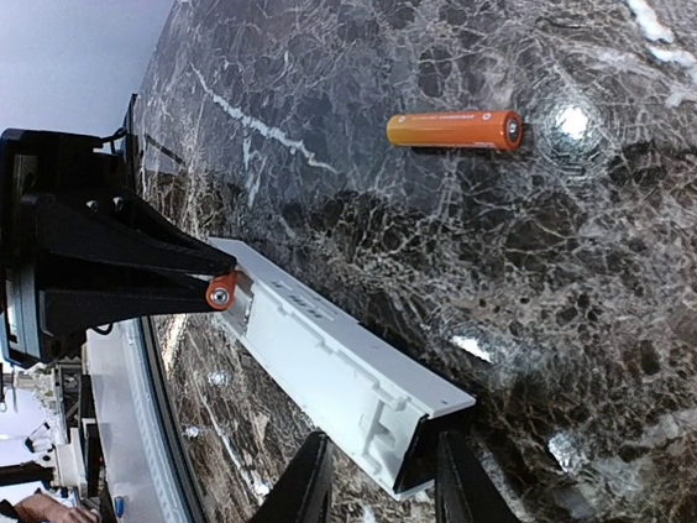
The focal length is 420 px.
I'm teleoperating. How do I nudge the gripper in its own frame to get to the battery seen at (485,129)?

right by 2.5 cm, up by 6.7 cm, forward by 4.4 cm

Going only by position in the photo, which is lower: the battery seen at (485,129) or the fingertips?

the fingertips

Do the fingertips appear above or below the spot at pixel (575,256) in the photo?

below

